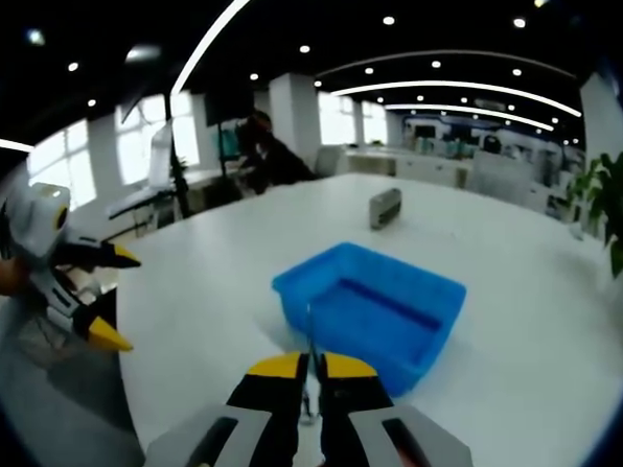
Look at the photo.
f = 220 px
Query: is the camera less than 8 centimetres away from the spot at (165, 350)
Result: Nope
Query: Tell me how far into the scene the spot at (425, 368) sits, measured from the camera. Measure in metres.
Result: Around 0.112 metres.
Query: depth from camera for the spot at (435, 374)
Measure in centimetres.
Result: Its depth is about 15.0 centimetres.
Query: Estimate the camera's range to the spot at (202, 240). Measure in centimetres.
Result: The spot at (202, 240) sits about 47.9 centimetres away.
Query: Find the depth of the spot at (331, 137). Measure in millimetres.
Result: I'd say 4798 millimetres.
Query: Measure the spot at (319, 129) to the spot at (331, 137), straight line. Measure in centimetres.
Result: ~99.9 centimetres
